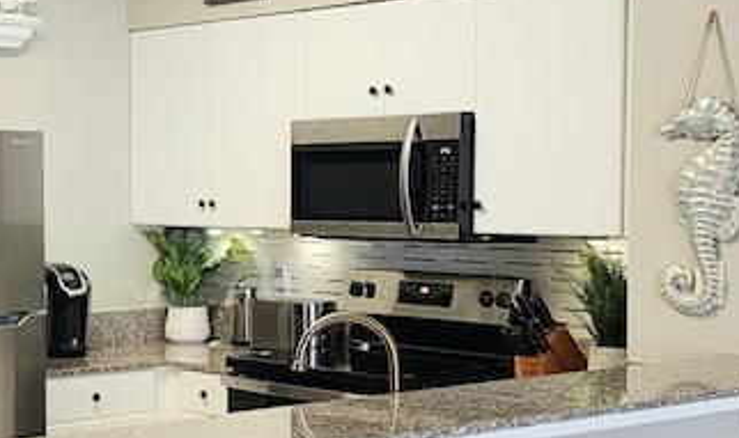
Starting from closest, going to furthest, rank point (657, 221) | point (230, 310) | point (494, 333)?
point (657, 221) → point (494, 333) → point (230, 310)

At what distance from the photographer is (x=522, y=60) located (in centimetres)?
468

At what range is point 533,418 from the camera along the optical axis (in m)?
3.13

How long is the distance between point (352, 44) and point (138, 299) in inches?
62.7

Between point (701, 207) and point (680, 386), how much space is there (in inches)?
28.2

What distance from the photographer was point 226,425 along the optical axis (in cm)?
303

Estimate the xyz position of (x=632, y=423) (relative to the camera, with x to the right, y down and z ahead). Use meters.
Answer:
(0.56, 0.43, 3.35)

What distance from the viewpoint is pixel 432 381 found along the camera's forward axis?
4916 millimetres

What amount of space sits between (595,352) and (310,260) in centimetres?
166

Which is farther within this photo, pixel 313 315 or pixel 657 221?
pixel 313 315

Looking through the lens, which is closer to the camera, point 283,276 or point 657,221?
point 657,221

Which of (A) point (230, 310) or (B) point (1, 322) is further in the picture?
(A) point (230, 310)

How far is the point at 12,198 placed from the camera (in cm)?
487

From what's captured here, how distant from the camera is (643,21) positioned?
4336 mm

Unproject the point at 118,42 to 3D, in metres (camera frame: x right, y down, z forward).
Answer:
(-0.97, -0.69, 6.08)

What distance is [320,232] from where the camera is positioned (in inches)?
209

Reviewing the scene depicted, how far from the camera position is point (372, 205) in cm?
508

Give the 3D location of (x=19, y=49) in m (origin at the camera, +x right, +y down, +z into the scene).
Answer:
(-1.29, -0.63, 5.78)

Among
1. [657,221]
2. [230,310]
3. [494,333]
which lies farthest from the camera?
[230,310]

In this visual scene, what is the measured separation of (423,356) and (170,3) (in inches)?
66.4

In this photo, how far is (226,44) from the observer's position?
5.67 meters

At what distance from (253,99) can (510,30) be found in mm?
1200

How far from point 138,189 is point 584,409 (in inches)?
126
